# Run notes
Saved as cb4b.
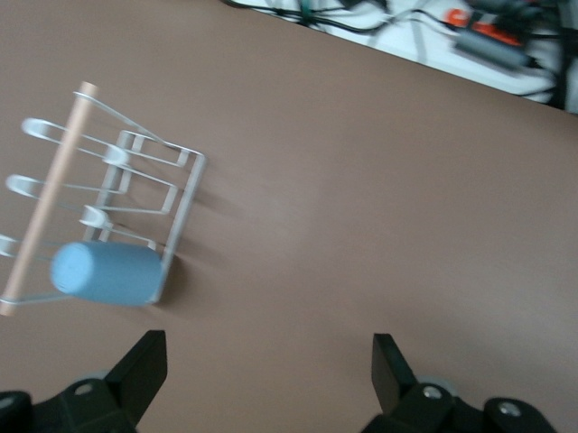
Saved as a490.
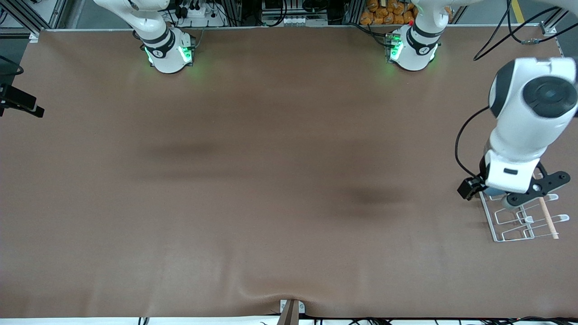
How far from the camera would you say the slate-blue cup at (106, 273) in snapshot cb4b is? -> 37.4 cm.
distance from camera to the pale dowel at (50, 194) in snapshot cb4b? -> 35.3 cm.
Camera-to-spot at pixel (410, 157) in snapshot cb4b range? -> 47.4 cm.
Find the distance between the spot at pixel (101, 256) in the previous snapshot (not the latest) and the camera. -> 37.2 cm.
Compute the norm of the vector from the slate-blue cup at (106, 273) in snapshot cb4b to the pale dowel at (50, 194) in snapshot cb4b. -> 9.9 cm.
